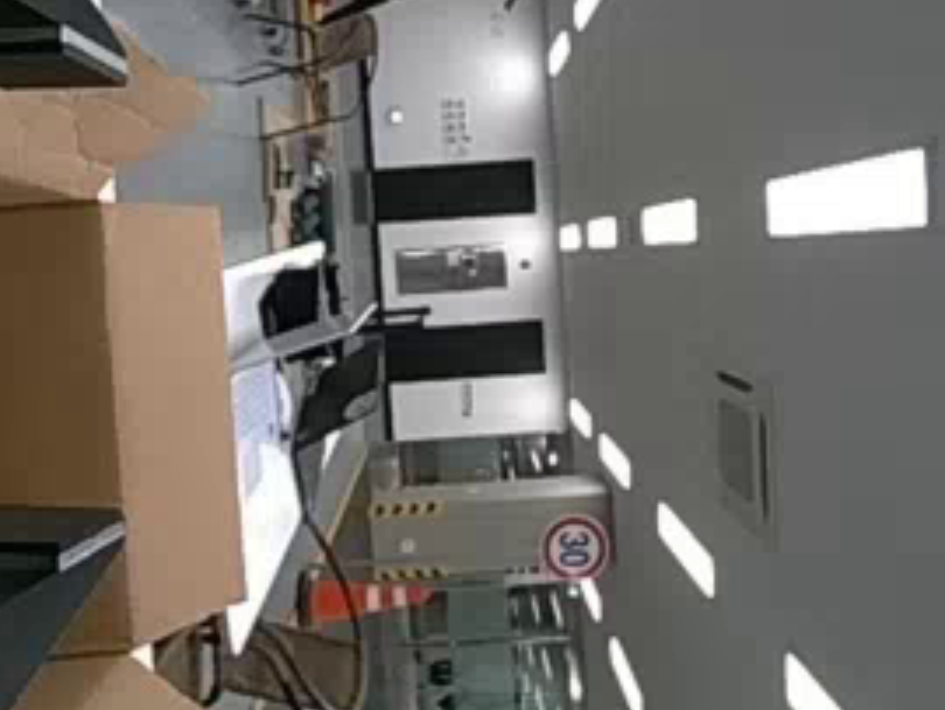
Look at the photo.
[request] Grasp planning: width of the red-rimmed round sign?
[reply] approximately 0.47 meters
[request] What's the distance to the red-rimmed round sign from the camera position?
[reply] approximately 5.25 meters
